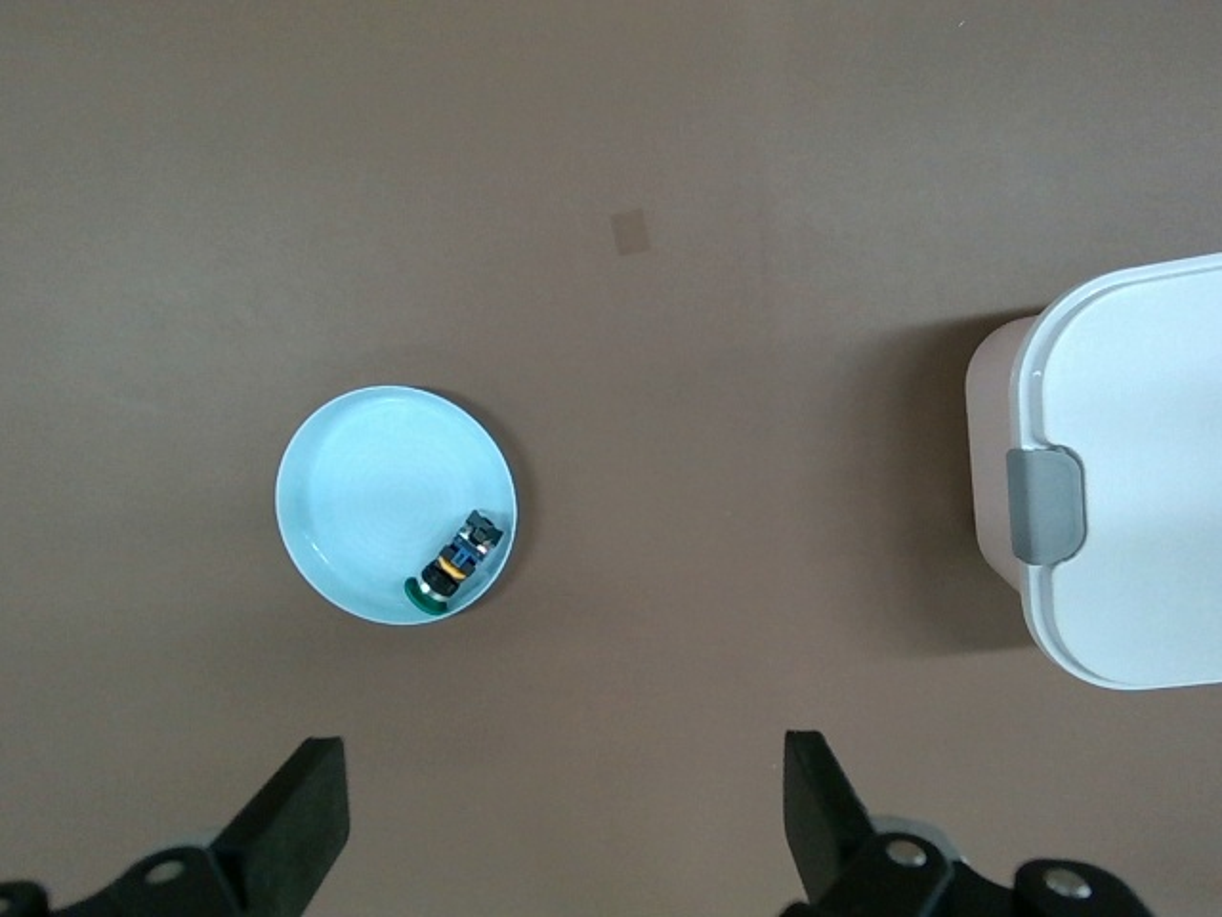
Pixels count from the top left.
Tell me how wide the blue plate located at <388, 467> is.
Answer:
186 mm
